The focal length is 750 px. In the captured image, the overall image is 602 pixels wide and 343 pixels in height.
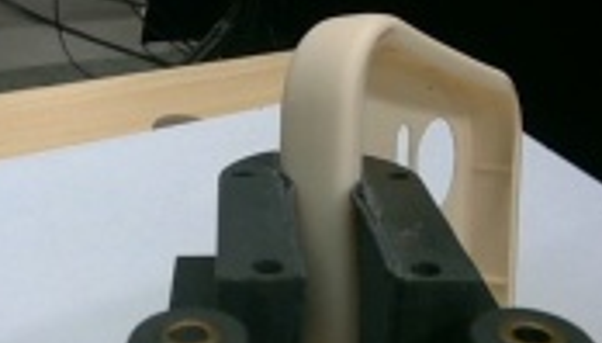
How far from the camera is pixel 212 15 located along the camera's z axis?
1.595m

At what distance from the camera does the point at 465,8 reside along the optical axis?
1.253m

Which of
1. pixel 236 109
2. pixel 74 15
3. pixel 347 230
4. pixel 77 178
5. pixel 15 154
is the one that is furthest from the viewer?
pixel 74 15

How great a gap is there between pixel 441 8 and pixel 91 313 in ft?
3.483

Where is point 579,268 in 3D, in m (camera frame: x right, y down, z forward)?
(0.171, 0.060, 0.474)

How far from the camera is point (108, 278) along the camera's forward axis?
35.7 centimetres

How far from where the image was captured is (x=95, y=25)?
1981 mm

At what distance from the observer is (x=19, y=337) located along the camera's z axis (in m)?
0.314

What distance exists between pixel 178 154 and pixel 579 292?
0.253m

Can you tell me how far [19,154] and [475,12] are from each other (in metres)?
0.951

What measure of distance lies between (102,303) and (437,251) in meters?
0.286

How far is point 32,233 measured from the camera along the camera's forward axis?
1.206 ft

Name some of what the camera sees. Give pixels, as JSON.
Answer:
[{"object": "case", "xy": [403, 98]}]

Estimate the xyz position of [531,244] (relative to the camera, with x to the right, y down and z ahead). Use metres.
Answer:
(0.143, 0.046, 0.481)

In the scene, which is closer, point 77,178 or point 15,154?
point 77,178

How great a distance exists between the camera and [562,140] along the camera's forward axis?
1185 millimetres

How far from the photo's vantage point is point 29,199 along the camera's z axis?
15.27 inches

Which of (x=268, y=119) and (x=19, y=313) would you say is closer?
(x=19, y=313)
